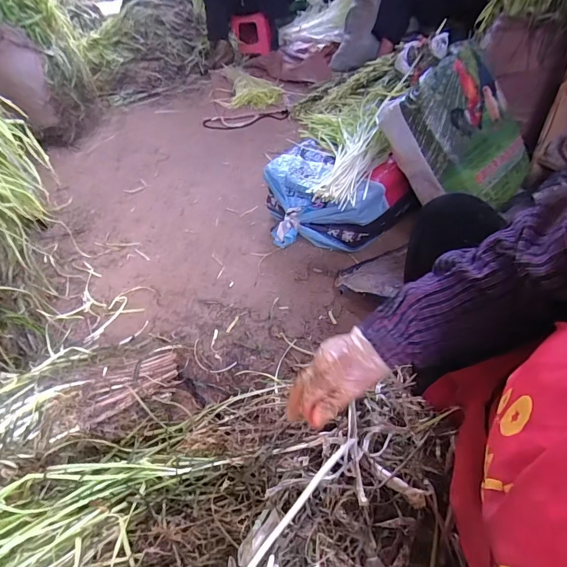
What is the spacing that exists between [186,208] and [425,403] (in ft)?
3.376

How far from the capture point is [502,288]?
1.286 feet

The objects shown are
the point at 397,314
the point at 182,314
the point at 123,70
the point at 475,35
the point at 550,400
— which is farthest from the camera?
the point at 123,70

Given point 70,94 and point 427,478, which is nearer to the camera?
point 427,478

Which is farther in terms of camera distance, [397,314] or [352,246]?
[352,246]

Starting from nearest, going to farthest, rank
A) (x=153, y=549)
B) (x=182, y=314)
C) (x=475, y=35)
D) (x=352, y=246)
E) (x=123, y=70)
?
(x=153, y=549) → (x=182, y=314) → (x=352, y=246) → (x=475, y=35) → (x=123, y=70)

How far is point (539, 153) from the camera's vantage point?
134.6cm

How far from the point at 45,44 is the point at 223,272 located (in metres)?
1.345

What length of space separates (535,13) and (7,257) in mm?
1815

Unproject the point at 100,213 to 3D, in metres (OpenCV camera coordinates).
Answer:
(-0.629, -0.242, 1.368)

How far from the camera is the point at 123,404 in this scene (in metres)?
0.759

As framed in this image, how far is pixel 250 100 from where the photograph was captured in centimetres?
206.1

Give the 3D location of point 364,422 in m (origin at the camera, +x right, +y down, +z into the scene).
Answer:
(0.129, 0.221, 0.617)

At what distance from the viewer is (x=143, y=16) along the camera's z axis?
219.6 cm

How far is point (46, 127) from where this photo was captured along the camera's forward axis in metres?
1.766

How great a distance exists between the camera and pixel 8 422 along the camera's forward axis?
28.41 inches

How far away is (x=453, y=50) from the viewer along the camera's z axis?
1128 mm

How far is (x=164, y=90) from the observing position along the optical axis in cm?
218.0

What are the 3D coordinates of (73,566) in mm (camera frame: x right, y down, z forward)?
(-273, 369, 506)

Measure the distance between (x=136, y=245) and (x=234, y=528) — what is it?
35.35 inches

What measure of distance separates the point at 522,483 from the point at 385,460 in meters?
0.377

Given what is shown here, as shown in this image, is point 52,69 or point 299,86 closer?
point 52,69

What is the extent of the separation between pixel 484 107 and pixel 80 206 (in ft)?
4.400
